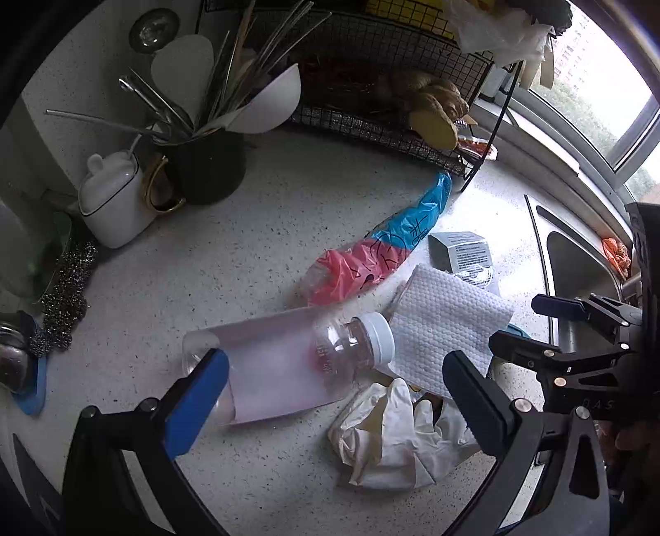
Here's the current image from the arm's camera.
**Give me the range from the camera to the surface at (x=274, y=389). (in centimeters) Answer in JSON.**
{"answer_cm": 13.4}

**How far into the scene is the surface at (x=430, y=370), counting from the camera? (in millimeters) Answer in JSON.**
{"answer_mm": 167}

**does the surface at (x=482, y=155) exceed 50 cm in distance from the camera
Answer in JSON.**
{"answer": false}

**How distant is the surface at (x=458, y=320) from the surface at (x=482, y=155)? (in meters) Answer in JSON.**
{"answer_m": 0.202}

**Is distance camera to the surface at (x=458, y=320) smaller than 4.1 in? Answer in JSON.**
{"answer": false}

